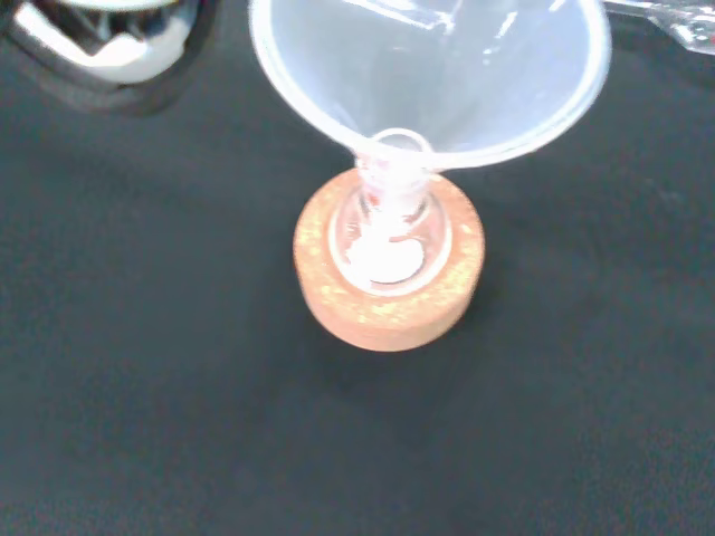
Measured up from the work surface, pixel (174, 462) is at 0.000 metres.
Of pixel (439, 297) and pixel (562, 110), pixel (439, 297) is lower.
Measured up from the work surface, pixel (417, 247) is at 0.038 metres.
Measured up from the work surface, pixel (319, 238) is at 0.028 metres.
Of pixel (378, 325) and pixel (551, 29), pixel (378, 325) is lower.
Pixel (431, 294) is 0.027 metres above the work surface.
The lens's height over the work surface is 0.287 metres.
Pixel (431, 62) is 0.116 metres above the work surface.
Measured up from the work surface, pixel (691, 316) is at 0.000 metres.
